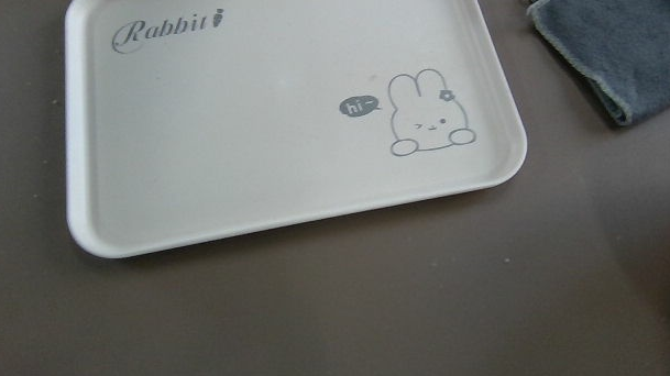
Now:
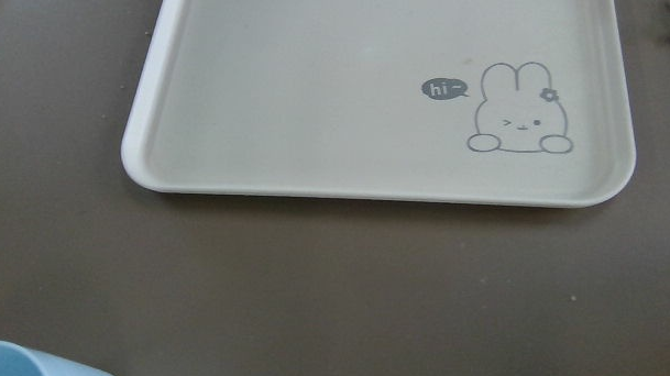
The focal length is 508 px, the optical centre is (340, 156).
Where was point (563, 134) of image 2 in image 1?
[466, 127]
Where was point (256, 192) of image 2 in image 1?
[217, 238]
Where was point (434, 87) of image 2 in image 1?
[350, 106]
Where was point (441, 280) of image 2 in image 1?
[398, 273]
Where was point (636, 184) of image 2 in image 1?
[531, 157]
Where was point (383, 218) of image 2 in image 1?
[336, 232]
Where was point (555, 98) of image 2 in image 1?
[451, 97]
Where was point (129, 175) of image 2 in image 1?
[84, 249]
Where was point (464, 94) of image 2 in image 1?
[377, 107]
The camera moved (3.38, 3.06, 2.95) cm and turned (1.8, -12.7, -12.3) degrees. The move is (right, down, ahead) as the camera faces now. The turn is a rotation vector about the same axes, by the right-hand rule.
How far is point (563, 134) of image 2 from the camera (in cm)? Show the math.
Match in image 1: (466, 127)
Lens distortion: small
Without the rotation = (466, 127) rotated by (-1.8, 12.7, 12.3) degrees = (596, 184)
Shift in y = 184 − 134 = 50 px
Pixels from centre = 184 − 156 = 28 px
Depth = (focal length × move down − pixels from centre × move ahead) / shift = (508 × 3.06 − 28 × 2.95) / 50 = (1554.48 − 82.6) / 50 = 1471.88 / 50 = 29.4 cm
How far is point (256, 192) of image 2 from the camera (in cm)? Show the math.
Match in image 1: (217, 238)
Lens distortion: small
Without the rotation = (217, 238) rotated by (-1.8, 12.7, 12.3) degrees = (315, 236)
Shift in x = 315 − 256 = 59 px
Pixels from centre = 315 − 340 = -25 px
Depth = (focal length × move right − pixels from centre × move ahead) / shift = (508 × 3.38 − (-25) × 2.95) / 59 = (1717.04 − (-73.75)) / 59 = 1790.79 / 59 = 30.4 cm
